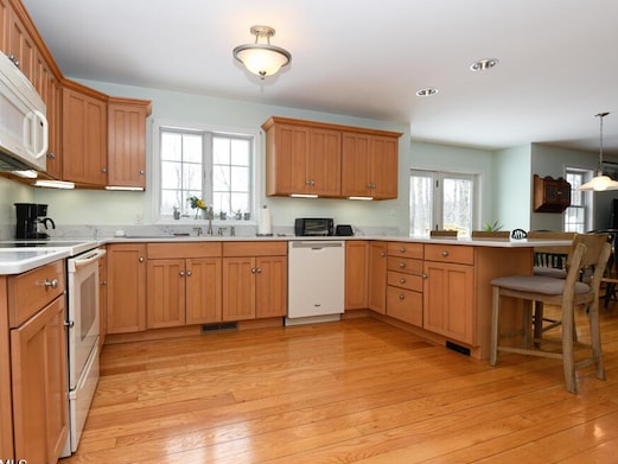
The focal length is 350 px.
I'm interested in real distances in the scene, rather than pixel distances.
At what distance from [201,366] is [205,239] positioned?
1.11 metres

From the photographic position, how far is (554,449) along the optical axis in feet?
5.36

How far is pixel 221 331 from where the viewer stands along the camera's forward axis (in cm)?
322

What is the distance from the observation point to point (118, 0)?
2159 millimetres

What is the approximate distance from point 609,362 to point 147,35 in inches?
165

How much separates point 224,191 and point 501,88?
3.13m

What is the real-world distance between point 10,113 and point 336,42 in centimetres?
223

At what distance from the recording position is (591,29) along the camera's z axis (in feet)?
8.87

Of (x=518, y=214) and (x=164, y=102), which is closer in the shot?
(x=164, y=102)

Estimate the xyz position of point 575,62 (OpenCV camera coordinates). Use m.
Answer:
(2.32, -1.48, 3.25)

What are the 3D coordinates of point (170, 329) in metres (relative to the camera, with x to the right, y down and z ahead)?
(-1.25, 0.87, 3.02)

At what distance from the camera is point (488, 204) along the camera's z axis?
660 centimetres

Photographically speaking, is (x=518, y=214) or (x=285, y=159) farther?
(x=518, y=214)

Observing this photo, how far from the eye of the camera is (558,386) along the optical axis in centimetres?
228

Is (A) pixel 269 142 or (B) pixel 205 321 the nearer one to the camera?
(B) pixel 205 321

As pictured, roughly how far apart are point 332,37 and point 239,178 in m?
1.83

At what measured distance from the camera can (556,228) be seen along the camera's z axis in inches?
253

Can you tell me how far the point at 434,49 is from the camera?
2949 millimetres

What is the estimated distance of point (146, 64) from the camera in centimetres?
300

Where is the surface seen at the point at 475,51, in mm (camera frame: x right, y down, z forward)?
(1360, -1489, 3011)

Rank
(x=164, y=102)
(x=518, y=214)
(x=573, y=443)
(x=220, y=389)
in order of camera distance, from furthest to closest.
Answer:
(x=518, y=214)
(x=164, y=102)
(x=220, y=389)
(x=573, y=443)

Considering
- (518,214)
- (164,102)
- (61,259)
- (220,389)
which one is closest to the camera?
(61,259)

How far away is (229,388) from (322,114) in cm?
336
